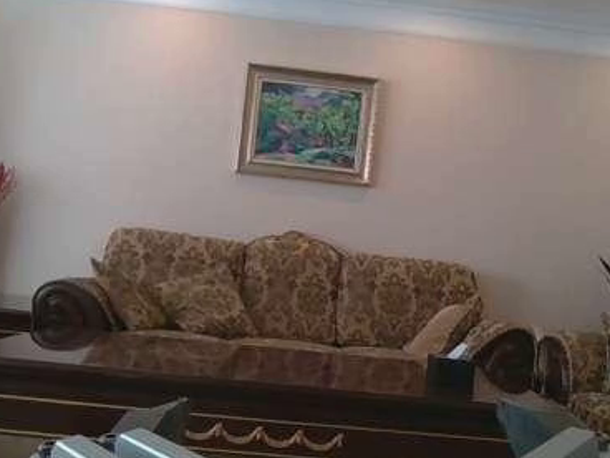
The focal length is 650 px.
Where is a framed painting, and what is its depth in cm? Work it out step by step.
Pixel: (307, 121)
Edges: (242, 118), (373, 131)
Span in the image = √((373 - 242)² + (131 - 118)²) = 132 px
Real span ≈ 78.6 cm
Depth = focal length · real span / span in the image = 650 · 78.6 / 132 = 387.0 cm
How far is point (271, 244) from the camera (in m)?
3.618
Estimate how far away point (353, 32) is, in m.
3.899
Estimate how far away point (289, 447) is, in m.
1.750
